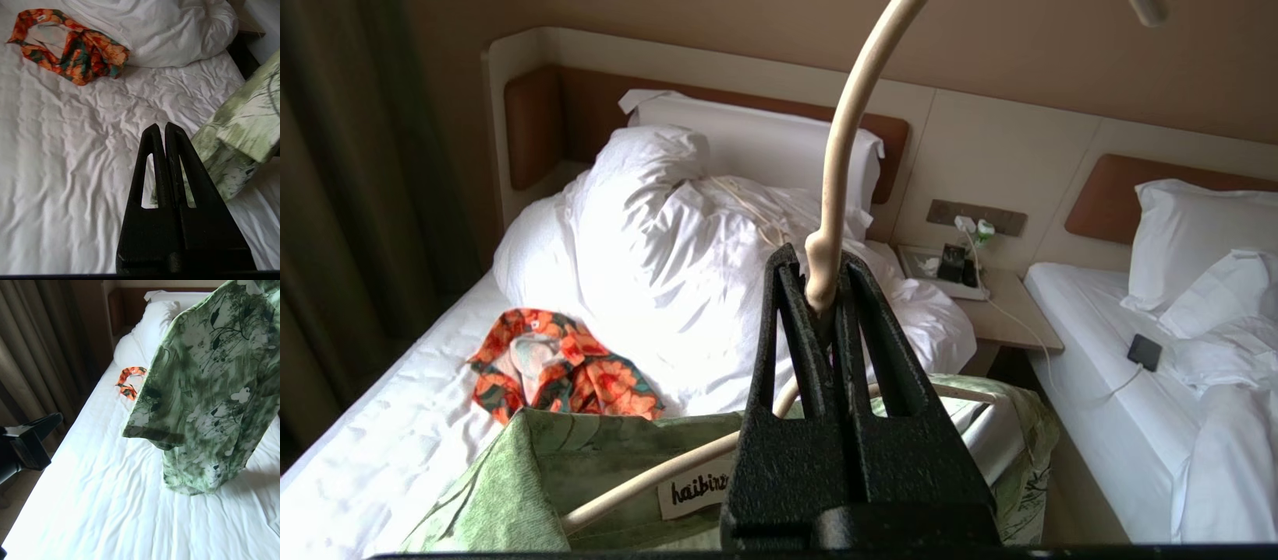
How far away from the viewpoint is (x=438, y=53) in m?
1.622

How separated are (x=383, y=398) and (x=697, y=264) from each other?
0.651 m

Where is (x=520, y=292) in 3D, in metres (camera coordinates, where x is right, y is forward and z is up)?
(-0.595, 1.153, -0.023)

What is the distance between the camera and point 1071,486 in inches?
60.93

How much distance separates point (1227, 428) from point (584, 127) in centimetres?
181.6

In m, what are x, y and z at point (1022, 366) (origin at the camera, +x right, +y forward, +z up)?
(0.866, 1.792, -0.304)

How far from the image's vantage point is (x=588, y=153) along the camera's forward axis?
159.1 centimetres

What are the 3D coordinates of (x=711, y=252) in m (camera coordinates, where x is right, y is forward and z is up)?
(-0.134, 0.988, 0.059)

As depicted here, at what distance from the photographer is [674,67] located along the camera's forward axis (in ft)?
4.817

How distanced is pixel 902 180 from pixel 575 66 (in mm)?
1085

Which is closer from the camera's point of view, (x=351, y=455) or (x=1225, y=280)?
(x=351, y=455)

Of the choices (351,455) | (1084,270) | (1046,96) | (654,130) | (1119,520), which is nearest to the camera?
(351,455)

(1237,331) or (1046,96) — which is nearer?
(1237,331)

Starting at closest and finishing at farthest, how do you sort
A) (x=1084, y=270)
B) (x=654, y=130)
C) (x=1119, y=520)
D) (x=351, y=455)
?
(x=351, y=455) → (x=654, y=130) → (x=1119, y=520) → (x=1084, y=270)

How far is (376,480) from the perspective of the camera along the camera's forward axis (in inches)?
32.46

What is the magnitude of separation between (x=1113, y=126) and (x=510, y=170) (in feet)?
6.010

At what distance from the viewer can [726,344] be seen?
0.946 metres

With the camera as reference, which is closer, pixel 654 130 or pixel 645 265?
pixel 645 265

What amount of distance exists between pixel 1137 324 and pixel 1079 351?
0.817ft

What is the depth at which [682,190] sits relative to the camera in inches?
40.86

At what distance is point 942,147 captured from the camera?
1.650 m

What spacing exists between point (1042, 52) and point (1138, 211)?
67.4 centimetres

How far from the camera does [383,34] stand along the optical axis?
1578 mm
